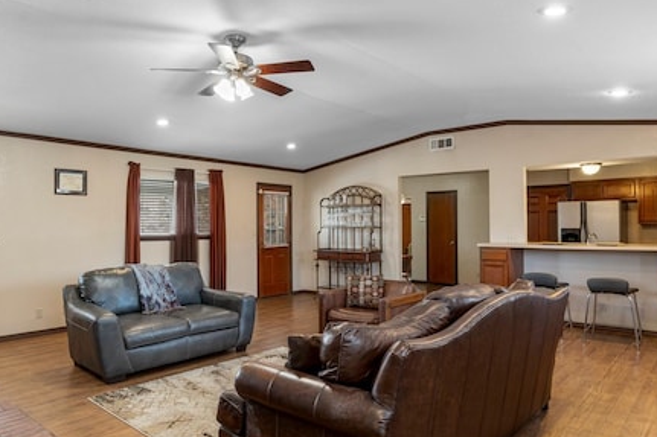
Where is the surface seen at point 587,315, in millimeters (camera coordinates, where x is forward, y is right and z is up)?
(6022, 3182, -1210)

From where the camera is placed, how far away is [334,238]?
843 centimetres

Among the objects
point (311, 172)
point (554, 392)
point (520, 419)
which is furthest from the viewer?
point (311, 172)

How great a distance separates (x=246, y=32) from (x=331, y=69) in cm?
111

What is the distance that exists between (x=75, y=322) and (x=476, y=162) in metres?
5.38

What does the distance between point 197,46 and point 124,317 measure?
2483 mm

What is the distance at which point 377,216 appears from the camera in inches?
309

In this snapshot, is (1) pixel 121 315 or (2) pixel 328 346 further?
(1) pixel 121 315

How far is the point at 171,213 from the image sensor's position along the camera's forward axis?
6728mm

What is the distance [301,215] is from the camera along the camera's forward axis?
8917mm

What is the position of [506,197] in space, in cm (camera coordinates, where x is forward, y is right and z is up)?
(641, 236, 29)

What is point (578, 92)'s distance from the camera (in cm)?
460

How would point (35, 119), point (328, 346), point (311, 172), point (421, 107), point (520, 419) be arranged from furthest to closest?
point (311, 172), point (421, 107), point (35, 119), point (520, 419), point (328, 346)

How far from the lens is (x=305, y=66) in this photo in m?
3.13

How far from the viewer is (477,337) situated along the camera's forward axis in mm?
2122

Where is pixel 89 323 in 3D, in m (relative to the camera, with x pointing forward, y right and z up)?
(3.63, -1.99, -0.87)

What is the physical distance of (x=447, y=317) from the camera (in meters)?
2.29

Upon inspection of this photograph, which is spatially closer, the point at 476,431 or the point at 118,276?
the point at 476,431

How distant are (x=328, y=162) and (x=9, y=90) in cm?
542

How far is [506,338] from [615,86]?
3047 mm

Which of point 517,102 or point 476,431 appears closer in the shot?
point 476,431

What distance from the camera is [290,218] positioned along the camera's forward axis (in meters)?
8.69

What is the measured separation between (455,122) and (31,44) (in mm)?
5095
